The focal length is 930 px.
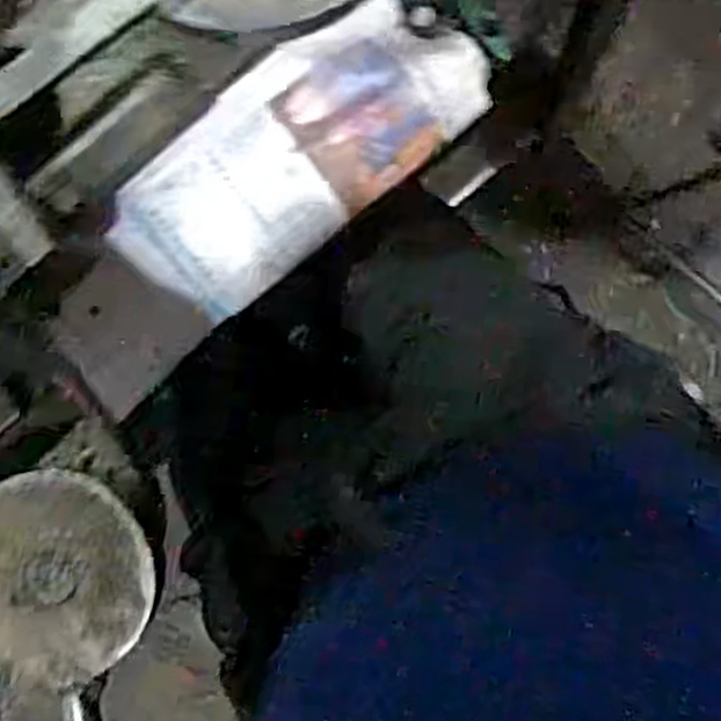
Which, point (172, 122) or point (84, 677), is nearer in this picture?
point (84, 677)

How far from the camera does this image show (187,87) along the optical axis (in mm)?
524

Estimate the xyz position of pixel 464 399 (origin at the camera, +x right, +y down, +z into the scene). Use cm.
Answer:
(7.1, 2.6, 62.9)

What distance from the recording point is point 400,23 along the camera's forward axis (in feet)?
1.92

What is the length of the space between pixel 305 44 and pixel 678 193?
293 millimetres

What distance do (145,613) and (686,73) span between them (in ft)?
1.65

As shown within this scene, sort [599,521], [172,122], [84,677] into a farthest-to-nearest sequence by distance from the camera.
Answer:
[599,521]
[172,122]
[84,677]

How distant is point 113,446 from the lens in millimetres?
481

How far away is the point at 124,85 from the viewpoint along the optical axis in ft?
1.65

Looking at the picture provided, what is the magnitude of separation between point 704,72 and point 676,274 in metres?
0.14

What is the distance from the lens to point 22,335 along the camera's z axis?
18.91 inches

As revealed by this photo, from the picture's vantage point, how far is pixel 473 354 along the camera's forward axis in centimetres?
63.8

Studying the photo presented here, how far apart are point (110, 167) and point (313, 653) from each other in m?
0.29

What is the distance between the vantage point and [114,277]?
59.8cm

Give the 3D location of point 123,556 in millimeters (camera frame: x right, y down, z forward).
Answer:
(-113, 93, 447)

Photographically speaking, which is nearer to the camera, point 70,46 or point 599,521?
point 70,46

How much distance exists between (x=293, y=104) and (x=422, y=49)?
8.8cm

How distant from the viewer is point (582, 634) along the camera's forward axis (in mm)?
563

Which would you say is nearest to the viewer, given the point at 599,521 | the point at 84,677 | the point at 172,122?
the point at 84,677

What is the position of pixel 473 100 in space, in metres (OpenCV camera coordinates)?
(0.076, -0.175, 0.616)

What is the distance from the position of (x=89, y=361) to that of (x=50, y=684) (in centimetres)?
21.1

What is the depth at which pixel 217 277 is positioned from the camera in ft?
1.98
